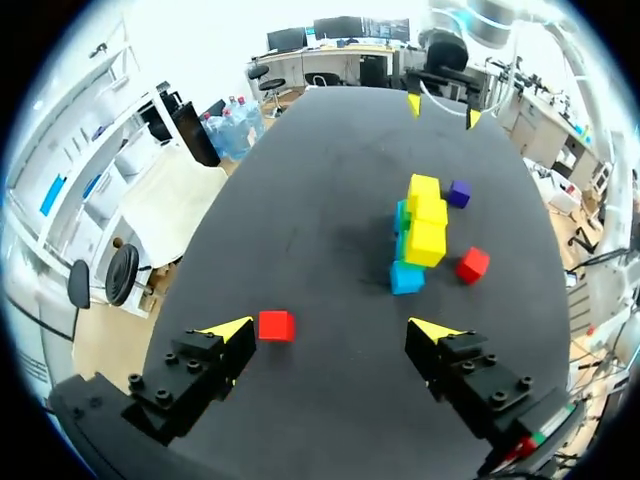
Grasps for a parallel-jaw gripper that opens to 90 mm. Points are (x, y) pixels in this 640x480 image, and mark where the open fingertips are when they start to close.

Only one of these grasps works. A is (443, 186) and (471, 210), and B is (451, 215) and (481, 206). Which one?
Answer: A

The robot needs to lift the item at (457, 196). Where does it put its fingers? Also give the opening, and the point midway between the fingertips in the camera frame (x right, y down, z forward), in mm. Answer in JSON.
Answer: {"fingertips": [[441, 191], [471, 202]], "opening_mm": 55, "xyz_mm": [205, -76, 289]}

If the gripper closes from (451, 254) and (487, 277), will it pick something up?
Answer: Yes

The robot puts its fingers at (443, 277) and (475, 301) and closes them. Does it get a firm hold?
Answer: No

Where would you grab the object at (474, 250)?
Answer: [[453, 257], [483, 278]]

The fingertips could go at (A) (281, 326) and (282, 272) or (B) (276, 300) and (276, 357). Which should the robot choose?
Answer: B

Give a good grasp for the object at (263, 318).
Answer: [[258, 328], [303, 328]]

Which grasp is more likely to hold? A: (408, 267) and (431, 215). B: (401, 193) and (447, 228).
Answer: B

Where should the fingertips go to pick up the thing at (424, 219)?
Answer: [[394, 224], [447, 230]]

